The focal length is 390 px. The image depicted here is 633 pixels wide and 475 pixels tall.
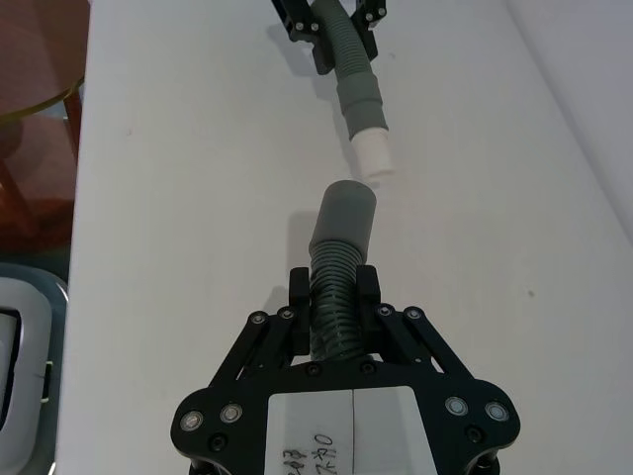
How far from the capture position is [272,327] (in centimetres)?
14.6

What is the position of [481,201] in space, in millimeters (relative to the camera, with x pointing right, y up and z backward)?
(137, 30, -326)

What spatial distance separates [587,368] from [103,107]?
0.407 meters

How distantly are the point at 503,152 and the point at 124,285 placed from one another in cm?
33.1

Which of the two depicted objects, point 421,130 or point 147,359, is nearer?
point 147,359

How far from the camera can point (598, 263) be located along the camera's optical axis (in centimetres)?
32.7

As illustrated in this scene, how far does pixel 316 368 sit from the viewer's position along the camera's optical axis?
0.117 meters

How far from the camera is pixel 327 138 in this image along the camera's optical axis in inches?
12.53

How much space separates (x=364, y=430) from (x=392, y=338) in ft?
0.154

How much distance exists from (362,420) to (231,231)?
0.190 m

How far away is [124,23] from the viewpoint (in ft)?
1.054

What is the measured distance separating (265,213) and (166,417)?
142 millimetres

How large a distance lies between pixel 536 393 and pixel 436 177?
17.7 centimetres

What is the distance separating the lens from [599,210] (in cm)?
35.4

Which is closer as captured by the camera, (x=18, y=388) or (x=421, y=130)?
(x=421, y=130)

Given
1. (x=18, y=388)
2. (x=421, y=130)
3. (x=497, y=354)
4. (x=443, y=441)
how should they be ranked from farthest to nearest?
1. (x=18, y=388)
2. (x=421, y=130)
3. (x=497, y=354)
4. (x=443, y=441)

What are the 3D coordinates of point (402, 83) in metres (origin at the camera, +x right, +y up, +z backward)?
(0.079, 0.145, -0.364)

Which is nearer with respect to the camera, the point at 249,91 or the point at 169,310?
the point at 169,310

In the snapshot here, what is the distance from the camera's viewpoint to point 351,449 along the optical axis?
0.301 ft

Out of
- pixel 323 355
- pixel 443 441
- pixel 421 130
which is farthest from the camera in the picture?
pixel 421 130

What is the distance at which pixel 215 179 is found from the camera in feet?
0.922

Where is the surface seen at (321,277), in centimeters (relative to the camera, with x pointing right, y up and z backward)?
(0.2, -1.8, -17.0)

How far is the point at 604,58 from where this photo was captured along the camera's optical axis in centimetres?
42.6
